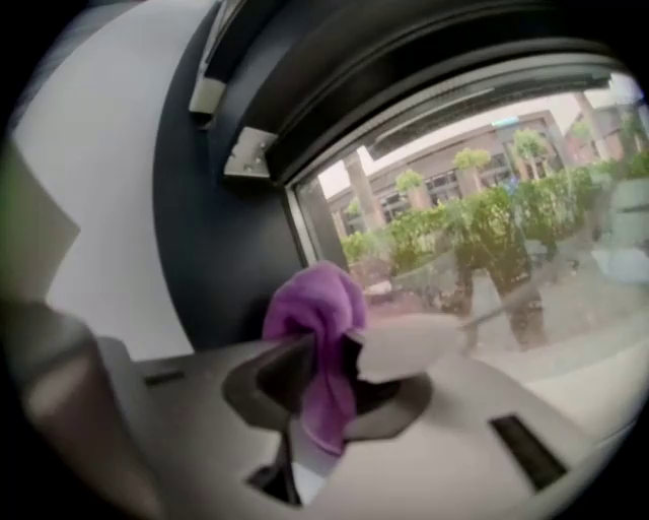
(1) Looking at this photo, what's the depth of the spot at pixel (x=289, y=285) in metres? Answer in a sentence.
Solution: The camera is 0.108 meters from the spot at pixel (x=289, y=285).
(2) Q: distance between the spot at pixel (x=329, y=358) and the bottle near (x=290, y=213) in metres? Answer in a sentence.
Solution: I can't spot any bottle.
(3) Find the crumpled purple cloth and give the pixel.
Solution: (x=314, y=305)
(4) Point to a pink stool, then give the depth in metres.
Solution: I can't answer that: there isn't a pink stool in the photo.
